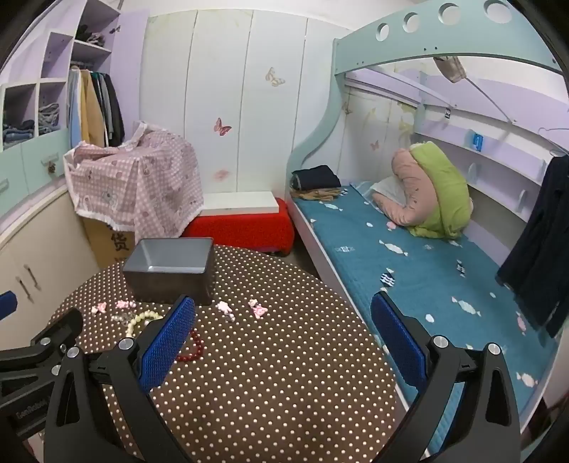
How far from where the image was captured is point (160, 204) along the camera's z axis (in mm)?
919

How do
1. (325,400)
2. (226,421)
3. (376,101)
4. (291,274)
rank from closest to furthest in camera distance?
(226,421), (325,400), (291,274), (376,101)

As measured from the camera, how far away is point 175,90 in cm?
115.8

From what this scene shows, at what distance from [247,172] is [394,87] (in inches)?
57.00

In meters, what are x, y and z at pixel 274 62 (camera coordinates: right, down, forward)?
(-0.041, -1.230, 1.194)

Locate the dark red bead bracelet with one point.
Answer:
[194,347]

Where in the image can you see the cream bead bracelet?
(141, 317)

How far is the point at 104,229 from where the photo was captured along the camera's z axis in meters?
0.845

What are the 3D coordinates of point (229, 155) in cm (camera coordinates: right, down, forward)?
(-37.4, -59.9, 150.9)

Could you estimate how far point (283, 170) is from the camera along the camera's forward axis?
65.08 inches

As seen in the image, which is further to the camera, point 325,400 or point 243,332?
point 243,332

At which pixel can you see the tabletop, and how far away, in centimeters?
[266,391], 21.5 centimeters

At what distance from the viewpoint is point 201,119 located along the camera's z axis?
52.06 inches

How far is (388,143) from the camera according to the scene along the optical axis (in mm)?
1650

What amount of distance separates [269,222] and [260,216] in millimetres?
72

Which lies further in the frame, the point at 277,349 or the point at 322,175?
the point at 322,175

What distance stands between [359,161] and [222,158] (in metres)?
1.117

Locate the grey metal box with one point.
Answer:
(170, 267)

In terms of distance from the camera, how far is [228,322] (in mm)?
302

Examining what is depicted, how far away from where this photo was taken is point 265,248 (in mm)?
1553

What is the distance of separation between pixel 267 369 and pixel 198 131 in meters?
1.558
